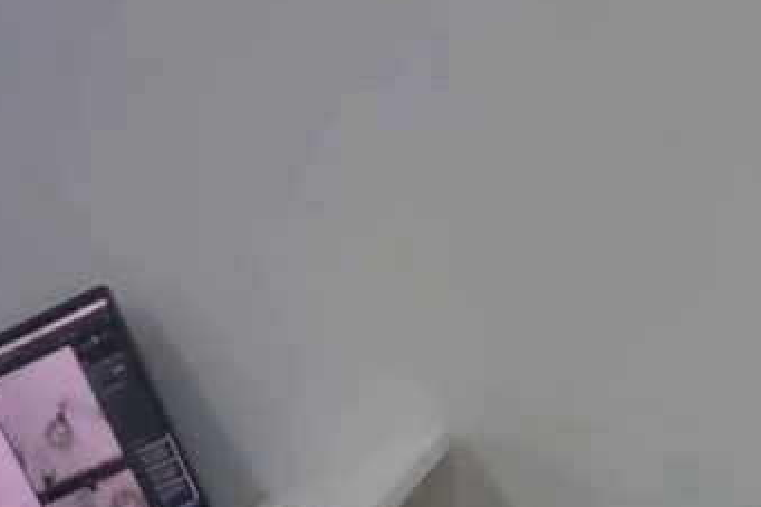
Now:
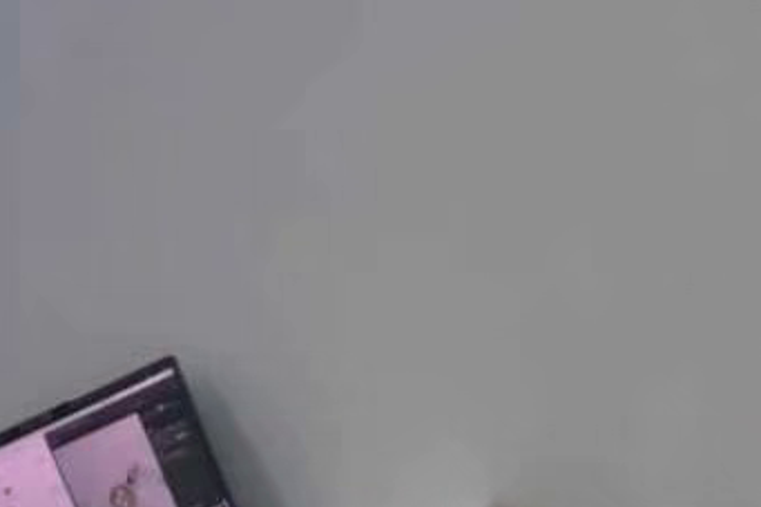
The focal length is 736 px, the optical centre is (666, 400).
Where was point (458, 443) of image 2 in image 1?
[408, 373]
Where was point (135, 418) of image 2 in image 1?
[68, 351]
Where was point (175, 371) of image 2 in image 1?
[108, 302]
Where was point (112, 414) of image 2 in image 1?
[43, 347]
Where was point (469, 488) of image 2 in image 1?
[421, 419]
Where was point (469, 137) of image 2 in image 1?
[409, 52]
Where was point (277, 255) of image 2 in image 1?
[211, 178]
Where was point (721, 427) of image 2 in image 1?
[674, 355]
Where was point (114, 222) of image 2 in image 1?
[32, 142]
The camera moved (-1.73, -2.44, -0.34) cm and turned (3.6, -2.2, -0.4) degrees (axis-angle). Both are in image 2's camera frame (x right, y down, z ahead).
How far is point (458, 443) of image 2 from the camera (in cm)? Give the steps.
In image 1: (408, 373)
Lens distortion: small
Corrected for the turn = (408, 373) rotated by (-3.6, 2.2, 0.4) degrees = (439, 418)
Shift in y = 418 - 443 = -25 px
Pixels from centre = 418 - 400 = 18 px
Depth = (focal length × move down - pixels from centre × move ahead) / shift = (736 × (-2.44) - 18 × (-0.34)) / (-25) = (-1795.84 - (-6.12)) / (-25) = -1789.72 / (-25) = 71.6 cm
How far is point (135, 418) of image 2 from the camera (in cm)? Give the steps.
In image 1: (68, 351)
Lens distortion: too large to triangulate
Depth by eye ≈ 72.3 cm
